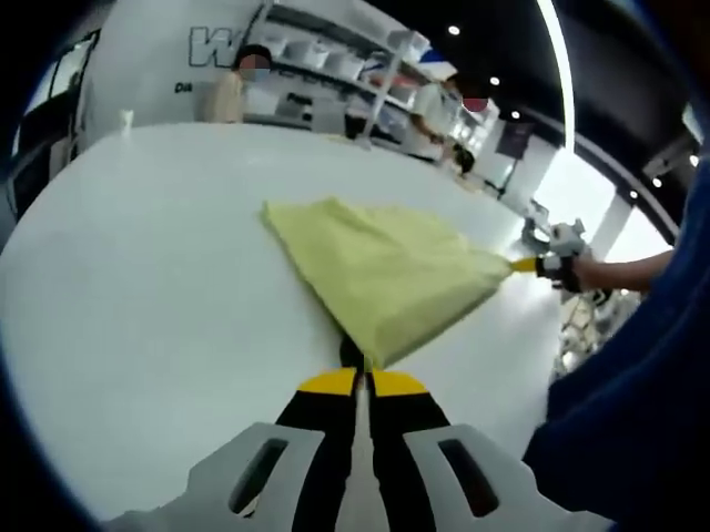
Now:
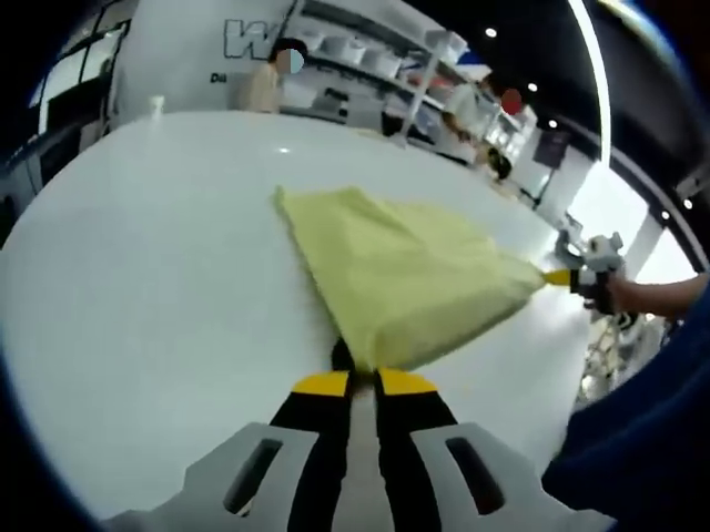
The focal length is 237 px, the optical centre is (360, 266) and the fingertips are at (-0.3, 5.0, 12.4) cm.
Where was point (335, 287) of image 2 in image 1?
[334, 294]
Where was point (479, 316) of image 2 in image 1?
[454, 307]
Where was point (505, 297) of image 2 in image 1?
[477, 289]
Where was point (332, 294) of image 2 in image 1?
[332, 301]
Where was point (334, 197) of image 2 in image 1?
[320, 210]
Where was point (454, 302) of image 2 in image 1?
[433, 298]
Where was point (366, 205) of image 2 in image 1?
[349, 215]
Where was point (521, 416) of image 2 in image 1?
[502, 395]
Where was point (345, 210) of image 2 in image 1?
[331, 221]
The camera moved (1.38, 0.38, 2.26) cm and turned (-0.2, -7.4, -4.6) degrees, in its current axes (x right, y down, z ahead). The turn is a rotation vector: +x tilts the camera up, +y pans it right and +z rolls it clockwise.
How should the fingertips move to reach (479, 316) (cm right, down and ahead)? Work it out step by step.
In image 1: (454, 307)
Lens distortion: too large to triangulate
Depth ≈ 19.9 cm
Right of the camera ≈ 11.2 cm
Down from the camera ≈ 4.7 cm
Offset = (right, down, depth) − fingertips = (11.2, 4.7, 19.9) − (-0.3, 5.0, 12.4) = (11.5, -0.3, 7.5) cm
Between the fingers? no
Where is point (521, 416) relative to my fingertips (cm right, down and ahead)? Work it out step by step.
In image 1: (502, 395)
Lens distortion: too large to triangulate
Depth ≈ 13.0 cm
Right of the camera ≈ 13.2 cm
Down from the camera ≈ 12.3 cm
Offset = (right, down, depth) − fingertips = (13.2, 12.3, 13.0) − (-0.3, 5.0, 12.4) = (13.5, 7.3, 0.6) cm
Between the fingers? no
